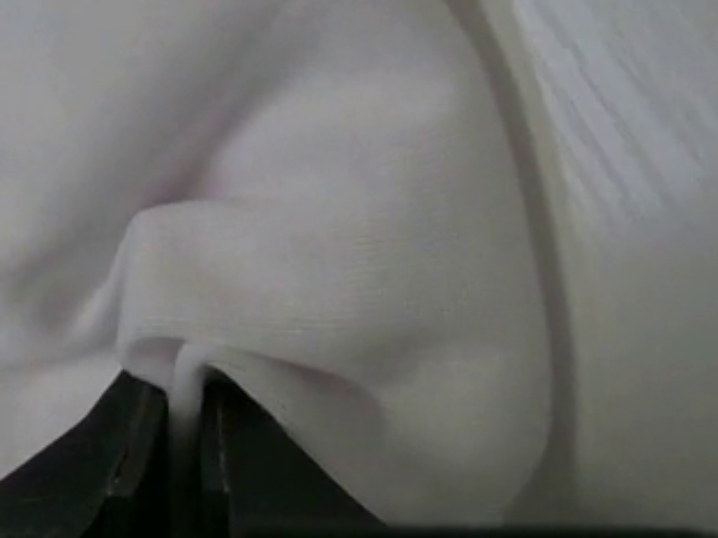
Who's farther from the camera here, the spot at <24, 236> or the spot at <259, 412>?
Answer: The spot at <24, 236>.
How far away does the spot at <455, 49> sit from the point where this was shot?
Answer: 0.102 meters.
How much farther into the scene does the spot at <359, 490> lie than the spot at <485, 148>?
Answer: 0.021 meters.
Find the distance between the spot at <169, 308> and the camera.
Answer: 0.134 meters.
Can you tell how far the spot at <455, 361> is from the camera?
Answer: 0.111 meters.
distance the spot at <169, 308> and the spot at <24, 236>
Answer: 0.046 meters.
